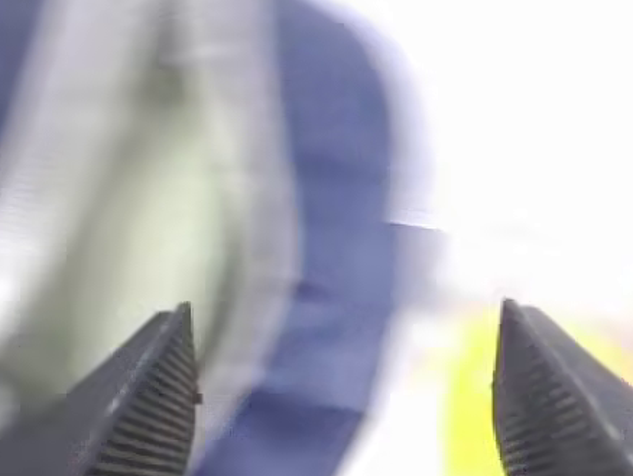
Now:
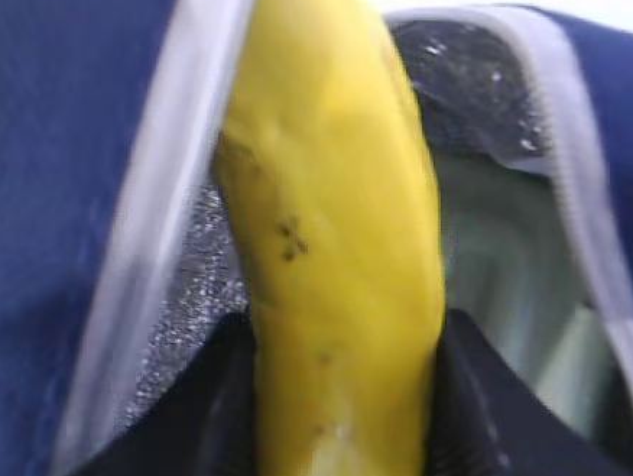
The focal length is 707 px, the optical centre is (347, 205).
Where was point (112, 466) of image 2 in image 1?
on the gripper
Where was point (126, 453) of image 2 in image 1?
on the gripper
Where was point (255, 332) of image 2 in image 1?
on the gripper
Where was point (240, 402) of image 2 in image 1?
on the gripper
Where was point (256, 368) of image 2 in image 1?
on the gripper
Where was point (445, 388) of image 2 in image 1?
on the gripper
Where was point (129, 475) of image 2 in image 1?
on the gripper
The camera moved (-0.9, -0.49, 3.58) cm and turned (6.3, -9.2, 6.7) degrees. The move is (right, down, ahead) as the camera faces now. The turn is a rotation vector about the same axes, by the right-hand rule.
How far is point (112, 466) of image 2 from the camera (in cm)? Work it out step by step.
Same point in image 1: it moves with the camera, so can't triangulate
Estimated depth: about 7.4 cm
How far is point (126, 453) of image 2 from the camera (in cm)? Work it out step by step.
Same point in image 1: it moves with the camera, so can't triangulate
Estimated depth: about 7.6 cm
